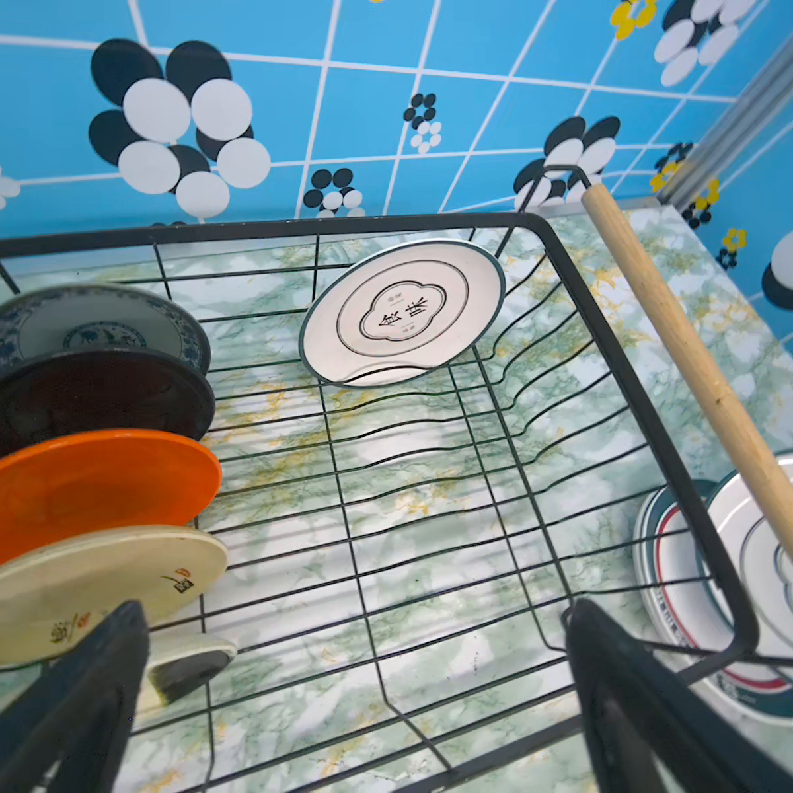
(1) Does sliding the dish rack @ (x=403, y=516) across to the orange plate @ (x=82, y=483) bring it closer to the camera or take it farther from the camera?
Solution: Closer
(2) Answer up or down. In the frame, which way is the orange plate @ (x=82, y=483) from the blue-patterned plate @ (x=90, y=315)?
Solution: Down
(3) Spatially speaking, is the gripper on the right-hand side of the orange plate @ (x=82, y=483)? Return a boolean.
Solution: True
(4) Is the gap between the gripper fingertips and the black plate @ (x=73, y=392) larger than 500 mm, measured in a straight line? Return a boolean.
Solution: False
(5) I need the dish rack @ (x=403, y=516) at the orange plate @ (x=82, y=483). Do I move it left or right in the picture?
Solution: Left
(6) Hey, how would you shift the dish rack @ (x=403, y=516) so it ends up where the blue-patterned plate @ (x=90, y=315) is? Use the camera's left/right, up/down and forward/back. [mm]
Solution: 228 mm left, 157 mm up and 83 mm back
